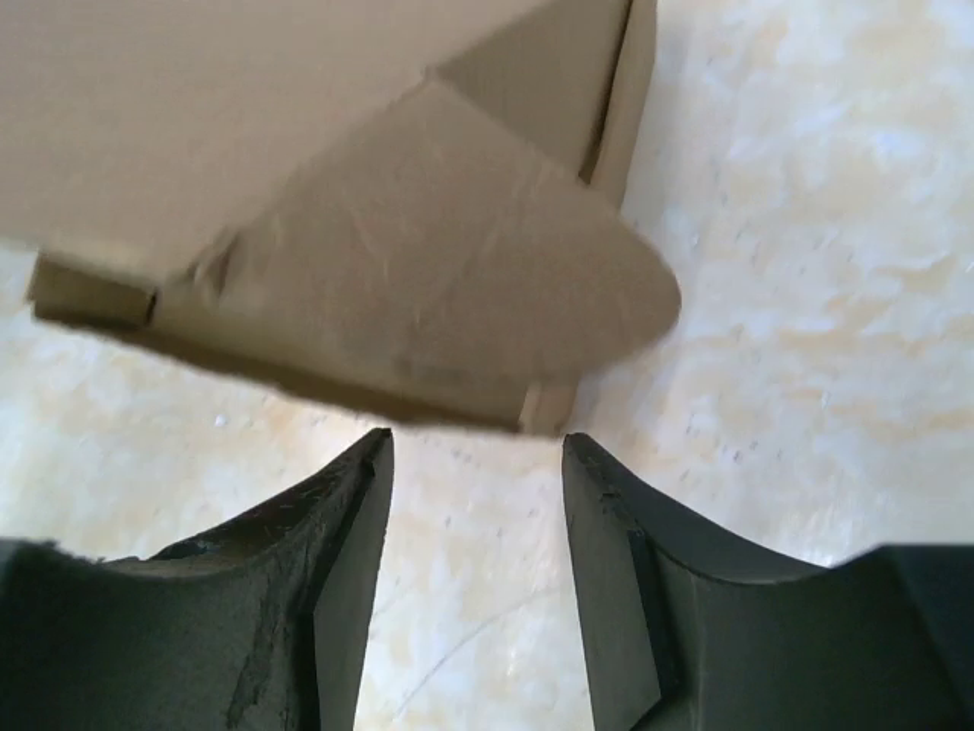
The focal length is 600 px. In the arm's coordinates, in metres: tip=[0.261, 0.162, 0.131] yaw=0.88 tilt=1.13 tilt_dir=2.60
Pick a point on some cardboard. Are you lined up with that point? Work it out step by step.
Cardboard: pixel (320, 198)
Spot straight below the gripper: (556, 476)
Error right in the image ≈ 0.001 m
Error up in the image ≈ 0.030 m
Image right, in the arm's axes = (cos(yaw), sin(yaw)) = (cos(0.88), sin(0.88)) = (0.637, 0.771)
Image up, in the arm's axes = (-sin(yaw), cos(yaw)) = (-0.771, 0.637)
Move = error right × image right + error up × image up = 0.001 × (0.637, 0.771) + 0.030 × (-0.771, 0.637) = (-0.022, 0.020) m
Goal = tip + move = (0.261, 0.162) + (-0.022, 0.020) = (0.239, 0.182) m
Length of the move = √((-0.022)² + 0.020²) = 0.030 m
Lined up (within 0.02 m)? 0.030 ≥ 0.02, so no
